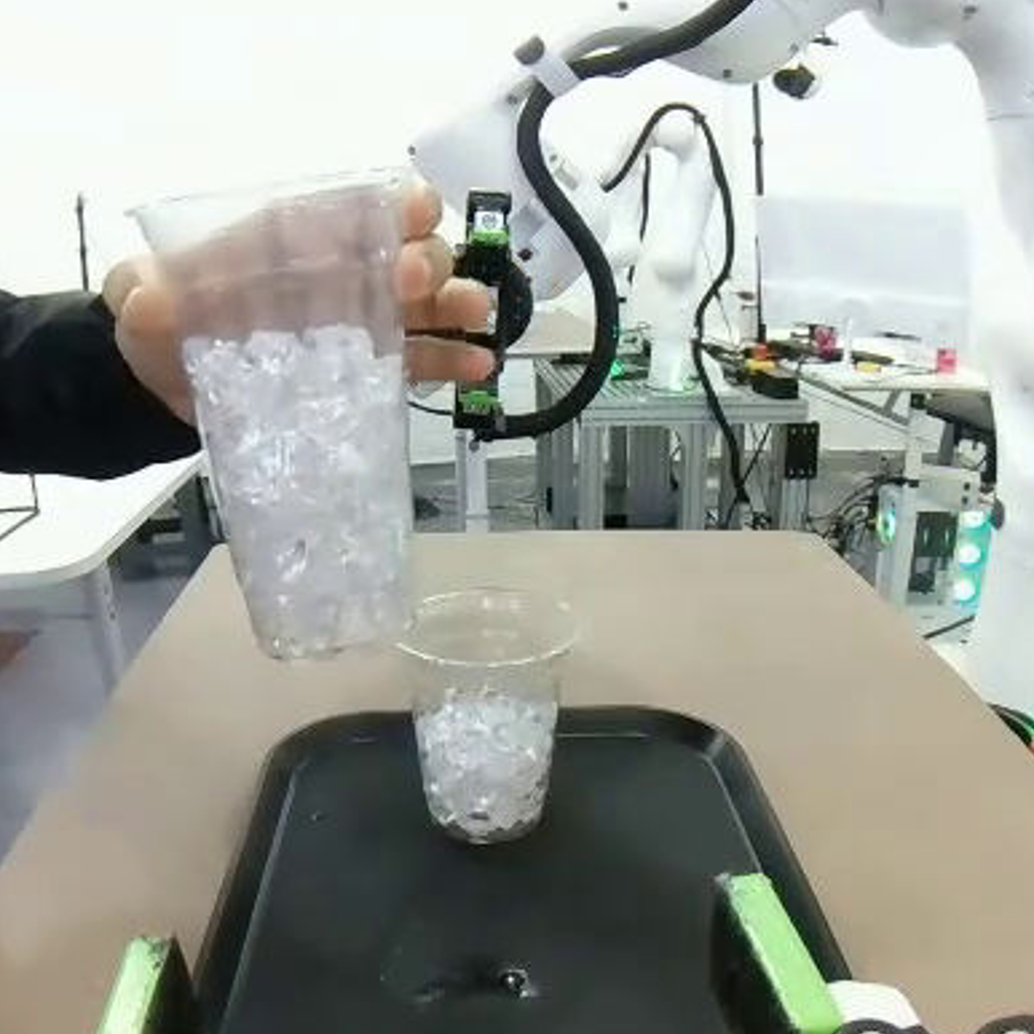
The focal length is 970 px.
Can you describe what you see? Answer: A person's hand holds a large clear cup of ice-like pieces near a smaller clear cup of similar pieces on a black tray, with white robot arms in the background.
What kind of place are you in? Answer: A robotics lab or workshop
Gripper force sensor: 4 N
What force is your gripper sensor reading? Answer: 4 N
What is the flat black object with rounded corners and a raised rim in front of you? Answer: A black tray
Do you know how wide the short cup at (483, 721) is? (Unit: m) Answer: about 0.066 m
